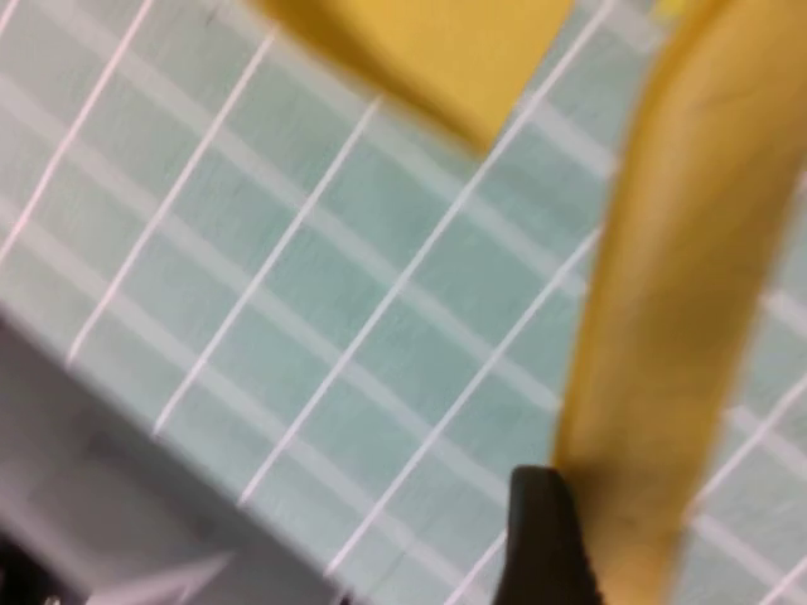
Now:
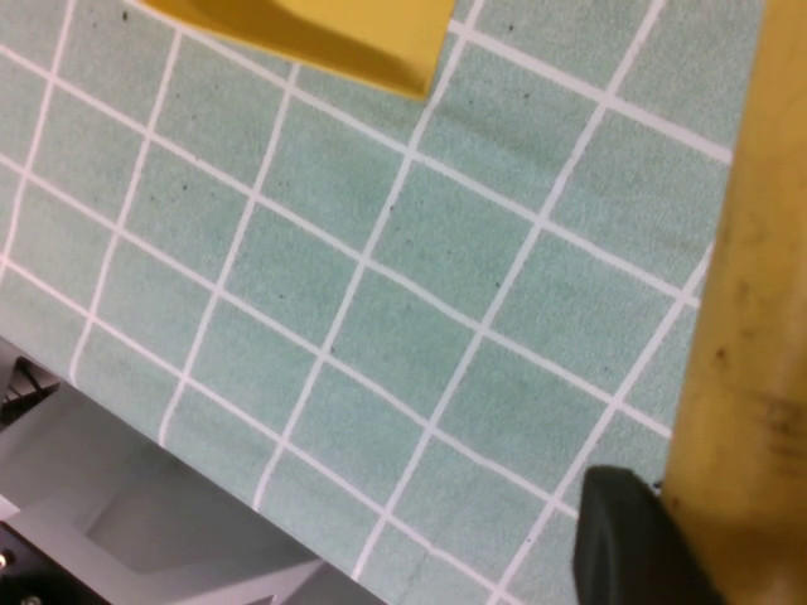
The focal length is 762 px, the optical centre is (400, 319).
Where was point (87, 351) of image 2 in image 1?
[94, 324]
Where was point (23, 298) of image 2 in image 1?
[32, 262]
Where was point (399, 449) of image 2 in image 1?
[400, 452]
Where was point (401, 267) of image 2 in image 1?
[433, 294]
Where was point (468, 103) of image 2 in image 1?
[519, 169]
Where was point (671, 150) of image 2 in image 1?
hidden
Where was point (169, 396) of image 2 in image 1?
[176, 379]
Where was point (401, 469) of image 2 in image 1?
[399, 470]
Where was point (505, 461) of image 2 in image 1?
[494, 472]
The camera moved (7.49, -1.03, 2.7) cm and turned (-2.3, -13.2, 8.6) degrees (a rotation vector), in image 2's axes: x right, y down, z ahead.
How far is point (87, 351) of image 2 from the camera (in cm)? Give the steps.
Match in image 1: (94, 324)
Lens distortion: small
Without the rotation = (94, 324) rotated by (2.3, 13.2, -8.6) degrees = (285, 324)
Shift in x = 285 - 87 = 198 px
Pixels from centre = 285 - 400 = -115 px
Depth = (focal length × move right - pixels from centre × move ahead) / shift = (762 × 7.49 - (-115) × 2.7) / 198 = (5707.38 - (-310.5)) / 198 = 6017.88 / 198 = 30.4 cm
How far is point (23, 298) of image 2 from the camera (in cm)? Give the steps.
Match in image 1: (32, 262)
Lens distortion: small
Without the rotation = (32, 262) rotated by (2.3, 13.2, -8.6) degrees = (223, 276)
Shift in x = 223 - 23 = 200 px
Pixels from centre = 223 - 400 = -177 px
Depth = (focal length × move right - pixels from centre × move ahead) / shift = (762 × 7.49 - (-177) × 2.7) / 200 = (5707.38 - (-477.9)) / 200 = 6185.28 / 200 = 30.9 cm
